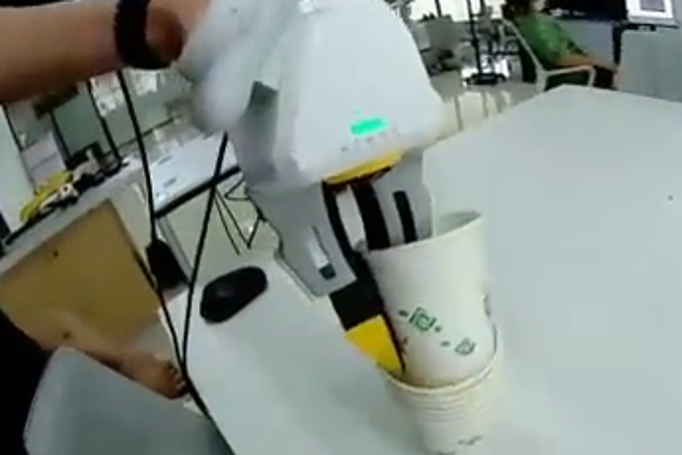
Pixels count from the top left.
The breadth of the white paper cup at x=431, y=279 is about 55 millimetres.
